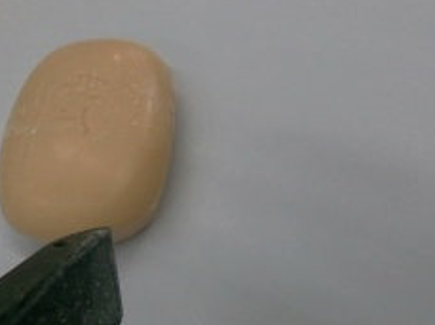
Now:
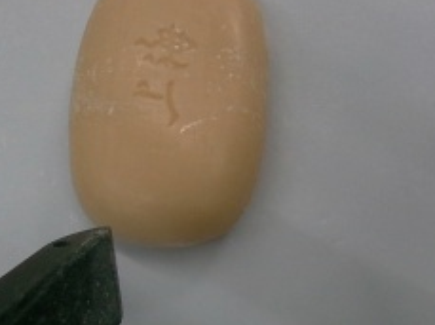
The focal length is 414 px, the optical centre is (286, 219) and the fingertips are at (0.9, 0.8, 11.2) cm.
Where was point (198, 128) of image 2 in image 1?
[106, 138]
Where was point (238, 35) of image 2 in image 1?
[144, 76]
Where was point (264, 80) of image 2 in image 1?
[169, 110]
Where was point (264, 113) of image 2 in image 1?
[170, 135]
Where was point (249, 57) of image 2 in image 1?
[154, 91]
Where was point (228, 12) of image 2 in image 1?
[137, 61]
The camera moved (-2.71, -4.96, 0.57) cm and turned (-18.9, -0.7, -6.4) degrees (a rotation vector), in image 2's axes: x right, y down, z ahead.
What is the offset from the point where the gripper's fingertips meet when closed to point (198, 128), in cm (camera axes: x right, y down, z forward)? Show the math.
In image 1: (106, 138)
Lens distortion: small
With the camera's turn undone = (106, 138) rotated by (18.9, 0.7, 6.4) degrees = (107, -42)
Disparity in y = -42 - 128 = -170 px
Pixels from centre = -42 - 219 = -261 px
Depth = (focal length * move down - pixels from centre * move ahead) / disparity = (414 * (-4.96) - (-261) * 0.57) / (-170) = (-2053.44 - (-148.77)) / (-170) = -1904.67 / (-170) = 11.2 cm
Right of the camera = (x - centre x) * depth / focal length = (198 - 286) * 11.2 / 414 = -2.4 cm
Down from the camera = (y - centre y) * depth / focal length = (128 - 219) * 11.2 / 414 = -2.5 cm
From the fingertips = (right, down, depth) - fingertips = (-2.4, -2.5, 11.2) - (0.9, 0.8, 11.2) = (-3.3, -3.3, 0.0) cm
Is that point where the fingertips would close? no
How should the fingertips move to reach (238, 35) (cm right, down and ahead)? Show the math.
In image 1: (144, 76)
Lens distortion: small
With the camera's turn undone = (144, 76) rotated by (18.9, 0.7, 6.4) degrees = (150, -122)
Disparity in y = -122 - 35 = -157 px
Pixels from centre = -122 - 219 = -341 px
Depth = (focal length * move down - pixels from centre * move ahead) / disparity = (414 * (-4.96) - (-341) * 0.57) / (-157) = (-2053.44 - (-194.37)) / (-157) = -1859.07 / (-157) = 11.8 cm
Right of the camera = (x - centre x) * depth / focal length = (238 - 286) * 11.8 / 414 = -1.4 cm
Down from the camera = (y - centre y) * depth / focal length = (35 - 219) * 11.8 / 414 = -5.2 cm
From the fingertips = (right, down, depth) - fingertips = (-1.4, -5.2, 11.8) - (0.9, 0.8, 11.2) = (-2.3, -6.0, 0.6) cm
Is that point where the fingertips would close? no
